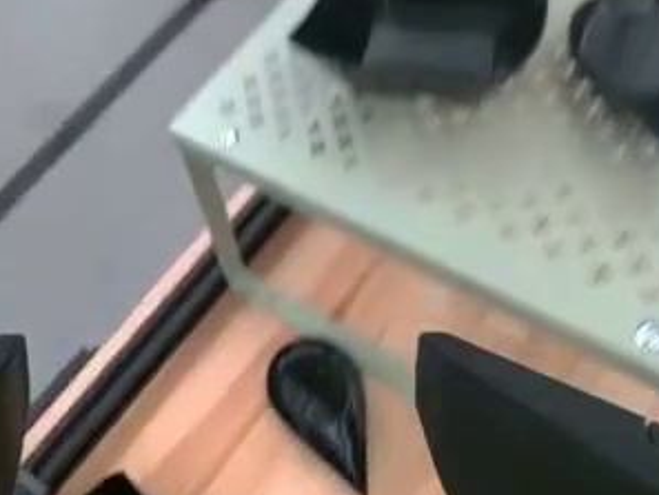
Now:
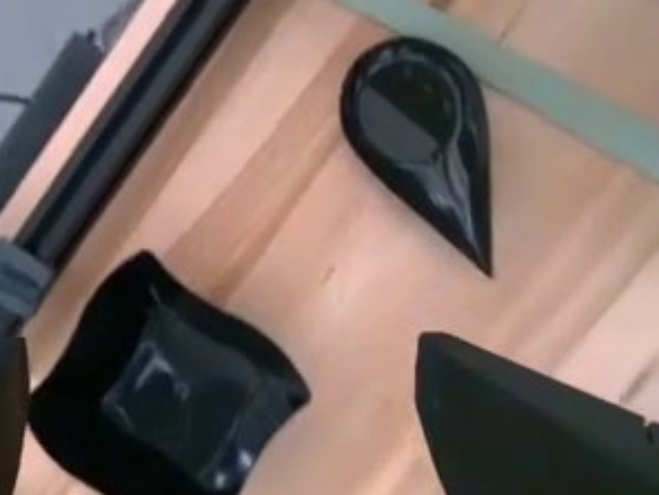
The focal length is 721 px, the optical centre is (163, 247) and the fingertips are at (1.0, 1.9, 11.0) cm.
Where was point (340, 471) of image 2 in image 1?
out of view
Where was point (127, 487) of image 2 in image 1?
out of view
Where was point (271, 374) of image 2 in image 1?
out of view
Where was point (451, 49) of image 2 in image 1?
[343, 350]
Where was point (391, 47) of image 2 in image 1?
[303, 345]
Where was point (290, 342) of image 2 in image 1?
out of view
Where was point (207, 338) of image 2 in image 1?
out of view
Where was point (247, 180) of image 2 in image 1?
[200, 433]
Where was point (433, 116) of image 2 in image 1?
[327, 388]
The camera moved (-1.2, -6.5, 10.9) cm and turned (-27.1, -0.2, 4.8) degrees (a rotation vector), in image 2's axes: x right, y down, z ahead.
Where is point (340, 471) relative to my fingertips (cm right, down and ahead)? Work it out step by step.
In image 1: out of view, so can't triangulate
Depth by eye ≈ 27.4 cm
Right of the camera = (x - centre x) · depth / focal length = (340 - 163) · 27.4 / 721 = 6.7 cm
Down from the camera = (y - centre y) · depth / focal length = (471 - 247) · 27.4 / 721 = 8.5 cm
Offset = (right, down, depth) - fingertips = (6.7, 8.5, 27.4) - (1.0, 1.9, 11.0) = (5.7, 6.6, 16.4) cm
Between the fingers? no
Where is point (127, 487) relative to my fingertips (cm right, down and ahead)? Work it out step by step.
In image 1: out of view, so can't triangulate
Depth by eye ≈ 28.3 cm
Right of the camera = (x - centre x) · depth / focal length = (127 - 163) · 28.3 / 721 = -1.4 cm
Down from the camera = (y - centre y) · depth / focal length = (487 - 247) · 28.3 / 721 = 9.4 cm
Offset = (right, down, depth) - fingertips = (-1.4, 9.4, 28.3) - (1.0, 1.9, 11.0) = (-2.4, 7.5, 17.3) cm
Between the fingers? no
